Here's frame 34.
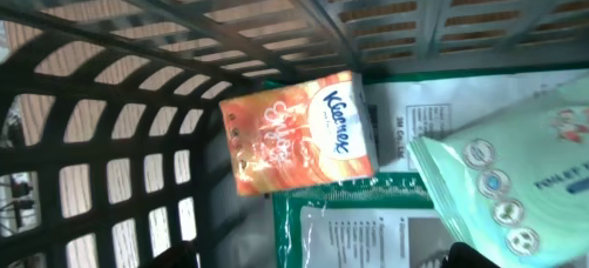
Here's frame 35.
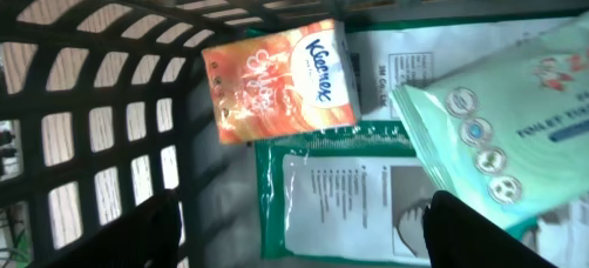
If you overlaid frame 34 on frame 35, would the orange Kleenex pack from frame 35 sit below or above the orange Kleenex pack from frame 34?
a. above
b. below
a
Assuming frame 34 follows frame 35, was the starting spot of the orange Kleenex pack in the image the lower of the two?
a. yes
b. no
b
